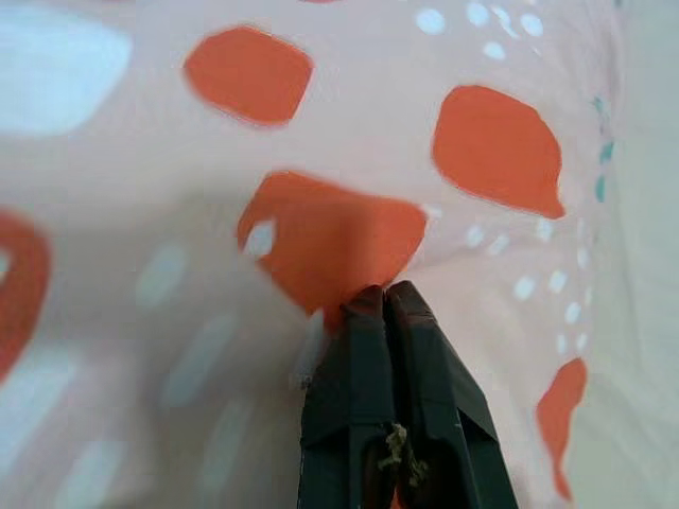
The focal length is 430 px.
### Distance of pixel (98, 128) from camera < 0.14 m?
Yes

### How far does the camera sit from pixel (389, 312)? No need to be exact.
0.09 m

